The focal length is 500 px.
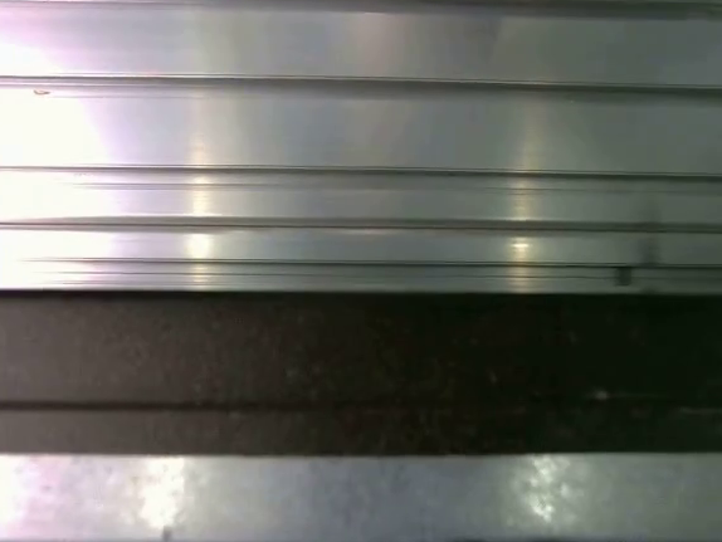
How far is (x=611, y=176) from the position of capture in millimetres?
235

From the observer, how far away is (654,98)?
8.83 inches

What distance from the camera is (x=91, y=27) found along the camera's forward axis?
0.215 meters

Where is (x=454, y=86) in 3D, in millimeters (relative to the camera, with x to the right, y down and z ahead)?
(41, -82, 220)

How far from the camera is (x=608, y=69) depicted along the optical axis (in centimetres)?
22.3

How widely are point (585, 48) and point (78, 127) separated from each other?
229mm

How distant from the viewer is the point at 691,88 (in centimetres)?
22.4

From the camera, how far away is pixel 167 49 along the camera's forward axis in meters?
0.217

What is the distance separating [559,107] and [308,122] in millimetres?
111

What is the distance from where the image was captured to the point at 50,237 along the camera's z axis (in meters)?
0.227

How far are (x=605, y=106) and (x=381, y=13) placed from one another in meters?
0.108

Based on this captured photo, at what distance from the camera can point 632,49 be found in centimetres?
22.3

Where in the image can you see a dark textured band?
[345,366]

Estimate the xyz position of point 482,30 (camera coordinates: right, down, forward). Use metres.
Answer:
(0.054, -0.107, 0.221)

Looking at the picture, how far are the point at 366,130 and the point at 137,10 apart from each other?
0.115 meters
